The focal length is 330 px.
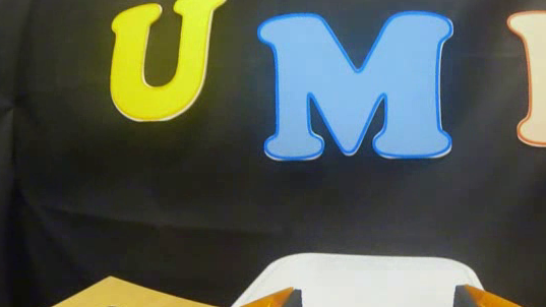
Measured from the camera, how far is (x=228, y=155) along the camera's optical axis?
598mm

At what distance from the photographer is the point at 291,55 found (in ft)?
1.766

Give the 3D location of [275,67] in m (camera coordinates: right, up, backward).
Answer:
(-0.003, 0.167, -0.551)

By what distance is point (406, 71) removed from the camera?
0.481 m

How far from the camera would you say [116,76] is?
0.644 m

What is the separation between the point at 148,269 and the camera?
0.698 metres

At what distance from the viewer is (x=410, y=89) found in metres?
0.482

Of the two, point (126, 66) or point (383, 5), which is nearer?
point (383, 5)

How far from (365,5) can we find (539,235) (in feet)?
1.875

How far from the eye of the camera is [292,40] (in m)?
0.535

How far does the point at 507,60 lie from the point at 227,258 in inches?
26.57

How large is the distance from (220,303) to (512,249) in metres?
0.617

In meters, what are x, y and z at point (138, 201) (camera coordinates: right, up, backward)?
(-0.307, -0.114, -0.674)

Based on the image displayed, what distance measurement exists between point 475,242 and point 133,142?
70.7 cm

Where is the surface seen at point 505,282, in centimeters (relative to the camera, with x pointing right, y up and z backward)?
(41.2, -28.5, -44.8)

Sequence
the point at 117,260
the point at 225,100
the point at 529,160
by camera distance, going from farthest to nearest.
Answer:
the point at 117,260, the point at 225,100, the point at 529,160

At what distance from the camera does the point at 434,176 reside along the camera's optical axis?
48.5cm

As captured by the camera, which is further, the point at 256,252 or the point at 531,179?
the point at 256,252

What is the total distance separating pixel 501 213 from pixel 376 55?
1.254ft

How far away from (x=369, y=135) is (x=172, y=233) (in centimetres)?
46.5

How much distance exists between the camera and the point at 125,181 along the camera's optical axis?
676 millimetres

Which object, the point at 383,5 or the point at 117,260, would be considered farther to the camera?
the point at 117,260

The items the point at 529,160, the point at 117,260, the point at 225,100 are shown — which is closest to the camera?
the point at 529,160
